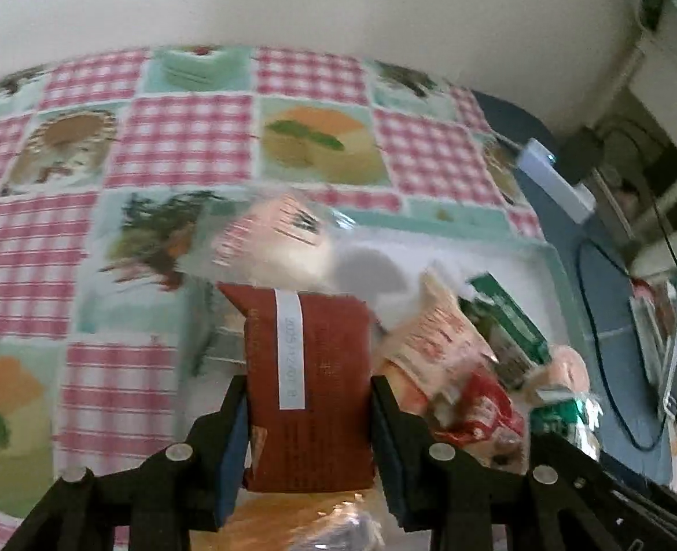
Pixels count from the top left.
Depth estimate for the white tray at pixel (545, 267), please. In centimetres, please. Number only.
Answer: 29.0
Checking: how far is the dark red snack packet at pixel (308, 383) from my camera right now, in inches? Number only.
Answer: 3.9
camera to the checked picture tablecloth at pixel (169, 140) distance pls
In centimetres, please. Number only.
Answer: 27.0
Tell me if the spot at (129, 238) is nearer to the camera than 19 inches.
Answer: yep
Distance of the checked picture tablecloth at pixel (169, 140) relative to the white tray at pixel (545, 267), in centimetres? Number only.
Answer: 35.6
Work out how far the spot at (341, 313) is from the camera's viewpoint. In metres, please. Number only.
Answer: 0.109
